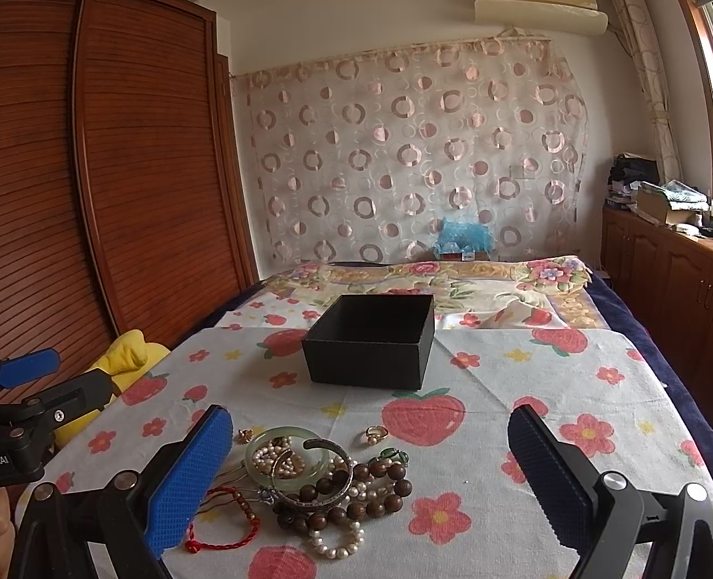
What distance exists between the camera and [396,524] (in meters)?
0.194

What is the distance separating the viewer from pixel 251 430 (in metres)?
0.302

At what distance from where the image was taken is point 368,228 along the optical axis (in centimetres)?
224.9

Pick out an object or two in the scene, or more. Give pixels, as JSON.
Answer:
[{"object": "red cord bracelet", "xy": [223, 527]}, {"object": "open black box", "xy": [372, 340]}, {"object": "pearl bracelet", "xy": [336, 541]}, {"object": "silver bangle", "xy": [312, 472]}, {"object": "pale green bangle", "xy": [287, 455]}]

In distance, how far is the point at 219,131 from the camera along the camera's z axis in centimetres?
129.2

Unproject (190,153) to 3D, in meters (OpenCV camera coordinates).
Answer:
(-0.651, -0.539, 1.144)

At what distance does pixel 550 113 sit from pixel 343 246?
1667 mm

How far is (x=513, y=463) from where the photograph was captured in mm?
225

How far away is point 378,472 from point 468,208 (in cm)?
207.7

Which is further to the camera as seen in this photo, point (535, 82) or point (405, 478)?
point (535, 82)

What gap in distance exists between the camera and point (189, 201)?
1158 millimetres

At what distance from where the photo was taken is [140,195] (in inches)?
36.13

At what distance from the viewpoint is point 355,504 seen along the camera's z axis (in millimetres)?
199

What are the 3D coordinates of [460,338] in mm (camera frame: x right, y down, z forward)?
(134, 63, 422)

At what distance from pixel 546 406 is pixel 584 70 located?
233.9 cm

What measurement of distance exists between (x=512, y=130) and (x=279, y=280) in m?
1.631

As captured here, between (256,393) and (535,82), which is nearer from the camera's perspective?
(256,393)

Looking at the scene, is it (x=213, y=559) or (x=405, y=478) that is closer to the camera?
(x=213, y=559)
